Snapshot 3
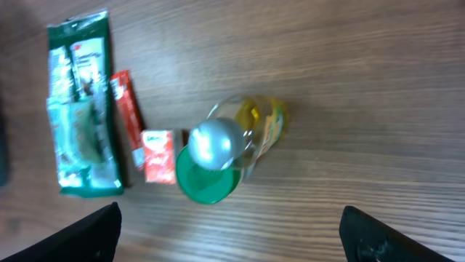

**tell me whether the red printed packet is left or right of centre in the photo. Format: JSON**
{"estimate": "left"}

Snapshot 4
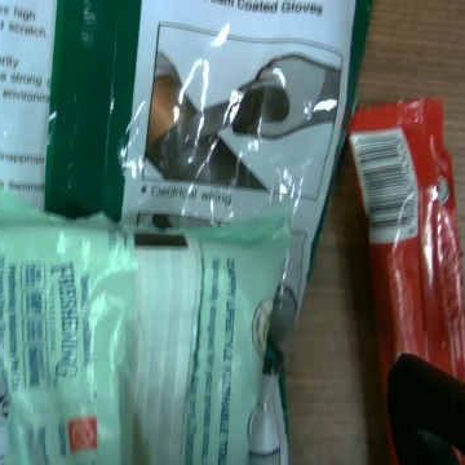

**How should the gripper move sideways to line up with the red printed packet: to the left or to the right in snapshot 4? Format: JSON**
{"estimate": "right"}

